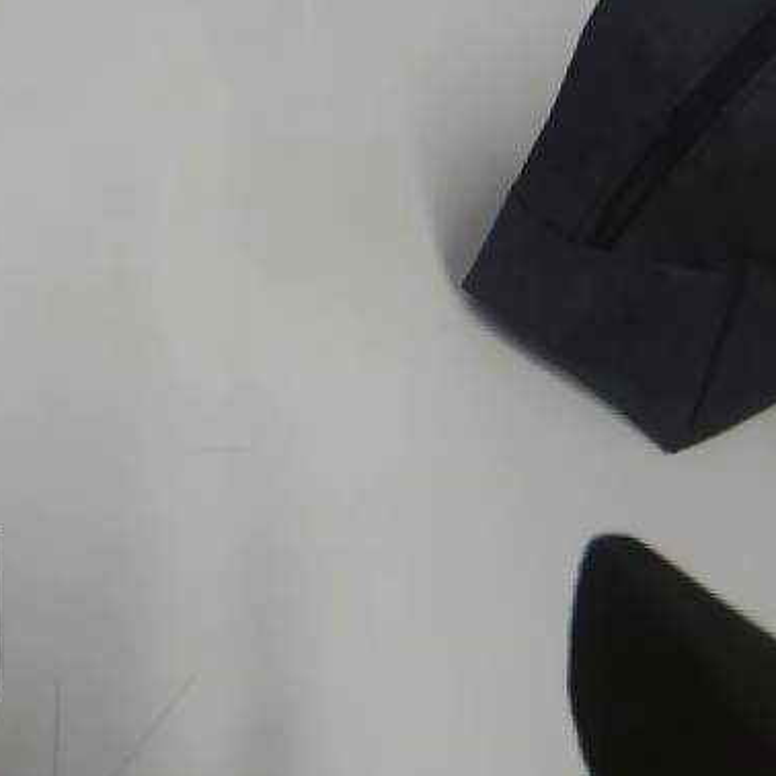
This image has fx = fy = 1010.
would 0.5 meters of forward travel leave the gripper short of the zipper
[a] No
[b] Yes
a

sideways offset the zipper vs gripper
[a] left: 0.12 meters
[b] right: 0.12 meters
b

